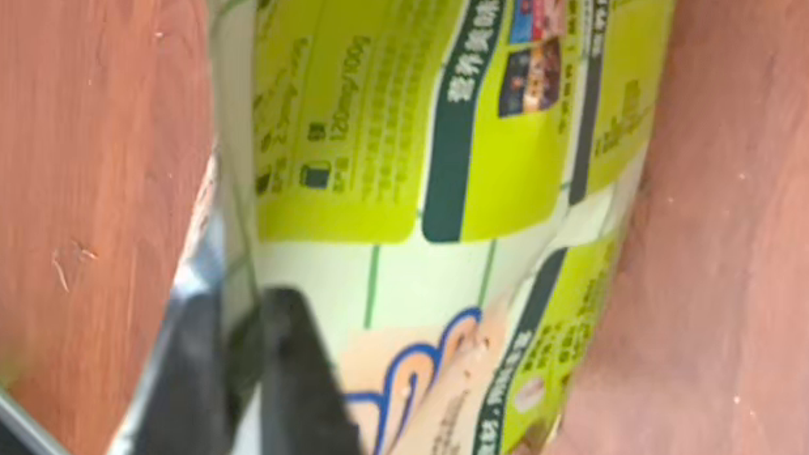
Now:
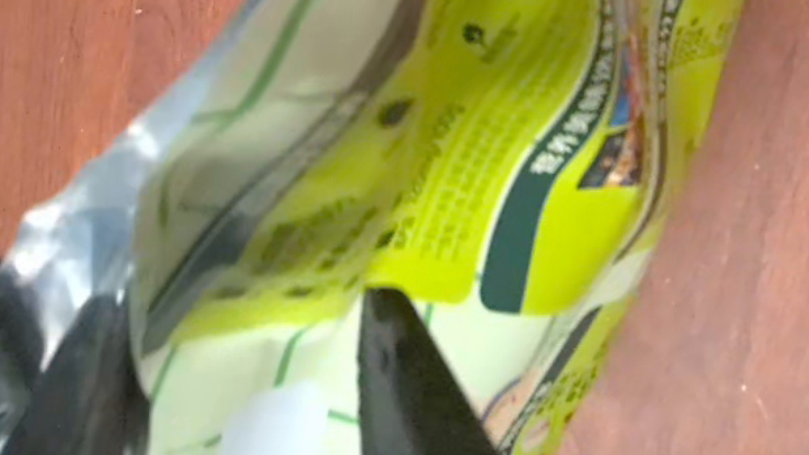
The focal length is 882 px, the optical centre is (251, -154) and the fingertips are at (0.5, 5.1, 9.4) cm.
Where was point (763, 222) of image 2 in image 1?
[750, 232]
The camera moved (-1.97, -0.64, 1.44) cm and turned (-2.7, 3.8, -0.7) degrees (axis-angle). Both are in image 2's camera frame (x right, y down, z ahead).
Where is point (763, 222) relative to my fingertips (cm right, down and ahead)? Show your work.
In image 1: (750, 232)
Lens distortion: small
Without the rotation = (750, 232) rotated by (2.7, -3.8, 0.7) degrees = (663, 177)
Disparity in x = 663 − 763 = -100 px
Pixels from centre = 663 − 251 = 412 px
Depth = (focal length × move right − pixels from centre × move ahead) / disparity = (882 × (-1.97) − 412 × 1.44) / (-100) = (-1737.54 − 593.28) / (-100) = -2330.82 / (-100) = 23.3 cm
Right of the camera ≈ 13.6 cm
Down from the camera ≈ 9.3 cm
Offset = (right, down, depth) − fingertips = (13.6, 9.3, 23.3) − (0.5, 5.1, 9.4) = (13.1, 4.2, 13.9) cm
Would the fingertips close on that exact spot? no
